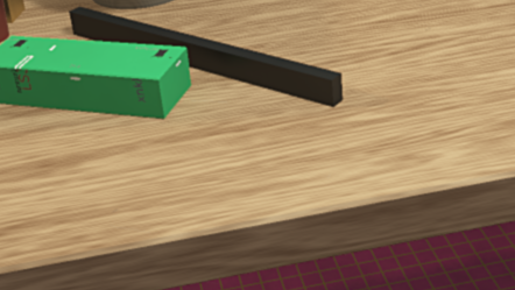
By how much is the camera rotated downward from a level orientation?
~31°
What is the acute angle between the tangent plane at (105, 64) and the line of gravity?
~90°
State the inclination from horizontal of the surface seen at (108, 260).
~90°
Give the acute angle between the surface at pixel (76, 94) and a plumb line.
~0°
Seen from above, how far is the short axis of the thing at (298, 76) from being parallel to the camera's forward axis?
~37°
